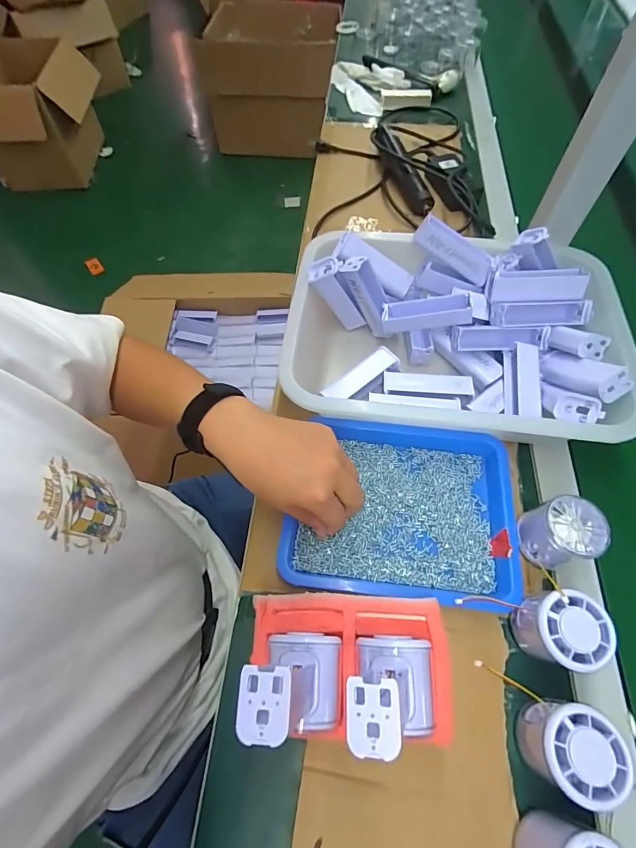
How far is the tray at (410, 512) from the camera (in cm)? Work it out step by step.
Endpoints: (275, 555), (520, 555)
True size ≈ 24.5 cm
Size in the image = 520 - 275 = 245 px
Focal length ≈ 400 px
Depth = focal length × true size / size in the image = 400 × 24.5 / 245 = 40.0 cm
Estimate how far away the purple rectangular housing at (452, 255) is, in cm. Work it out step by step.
Endpoints: (418, 226), (488, 275)
True size ≈ 10.3 cm
Size in the image = √((488 - 418)² + (275 - 226)²) = 85 px
Depth = focal length × true size / size in the image = 400 × 10.3 / 85 = 48.5 cm
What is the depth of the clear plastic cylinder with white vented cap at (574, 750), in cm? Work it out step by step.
Endpoints: (524, 706), (631, 792)
True size ≈ 10.2 cm
Size in the image = √((631 - 524)² + (792 - 706)²) = 137 px
Depth = focal length × true size / size in the image = 400 × 10.2 / 137 = 29.8 cm
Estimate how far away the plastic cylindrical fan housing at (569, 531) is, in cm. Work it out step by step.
Endpoints: (517, 531), (610, 531)
True size ≈ 8.7 cm
Size in the image = 610 - 517 = 93 px
Depth = focal length × true size / size in the image = 400 × 8.7 / 93 = 37.4 cm
